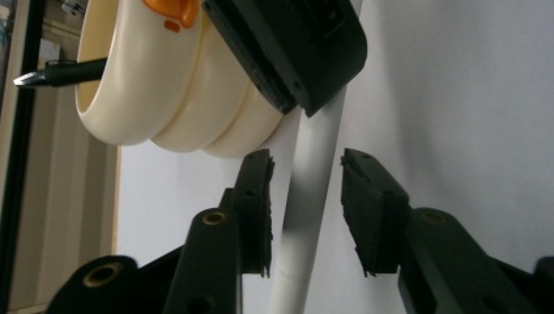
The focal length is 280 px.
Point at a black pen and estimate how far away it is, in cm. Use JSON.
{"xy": [62, 73], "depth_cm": 15.1}
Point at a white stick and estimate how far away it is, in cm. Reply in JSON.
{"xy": [318, 131], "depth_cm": 8.7}
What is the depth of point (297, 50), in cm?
6.9
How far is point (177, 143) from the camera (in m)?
0.155
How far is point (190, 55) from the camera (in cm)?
12.4
